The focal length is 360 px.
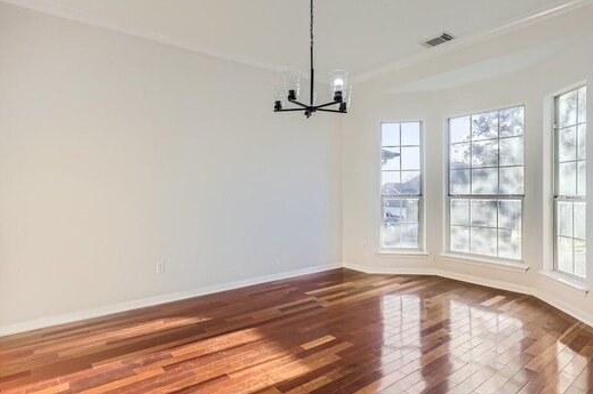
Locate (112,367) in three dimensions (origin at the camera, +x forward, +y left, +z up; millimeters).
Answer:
(2498, 1317, -1213)

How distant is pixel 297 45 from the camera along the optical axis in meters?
4.13

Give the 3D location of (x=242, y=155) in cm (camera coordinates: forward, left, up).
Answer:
(448, 69, 52)

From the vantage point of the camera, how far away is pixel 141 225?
368 cm

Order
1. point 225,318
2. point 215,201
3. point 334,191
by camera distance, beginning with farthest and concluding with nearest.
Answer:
point 334,191 → point 215,201 → point 225,318

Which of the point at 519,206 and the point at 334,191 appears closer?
the point at 519,206

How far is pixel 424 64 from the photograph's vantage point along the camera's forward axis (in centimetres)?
468

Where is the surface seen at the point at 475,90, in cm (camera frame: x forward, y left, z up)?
(480, -232, 139)

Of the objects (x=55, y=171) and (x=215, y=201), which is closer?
(x=55, y=171)

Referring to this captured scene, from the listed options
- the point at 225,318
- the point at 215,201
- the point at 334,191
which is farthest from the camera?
the point at 334,191

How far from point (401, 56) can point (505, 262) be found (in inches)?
113

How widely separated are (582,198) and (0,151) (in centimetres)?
544

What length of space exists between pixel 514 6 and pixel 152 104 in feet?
12.1

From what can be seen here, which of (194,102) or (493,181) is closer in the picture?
(194,102)

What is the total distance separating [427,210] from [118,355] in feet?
14.1

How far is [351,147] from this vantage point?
5558 mm

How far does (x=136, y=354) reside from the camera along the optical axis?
2.69 m

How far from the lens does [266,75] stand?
4706 mm

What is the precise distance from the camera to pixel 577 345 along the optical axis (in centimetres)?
303

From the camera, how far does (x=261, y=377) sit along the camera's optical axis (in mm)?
2426

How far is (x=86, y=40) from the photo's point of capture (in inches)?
130

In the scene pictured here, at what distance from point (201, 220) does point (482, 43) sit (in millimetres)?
3768

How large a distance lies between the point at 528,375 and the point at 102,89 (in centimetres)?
423
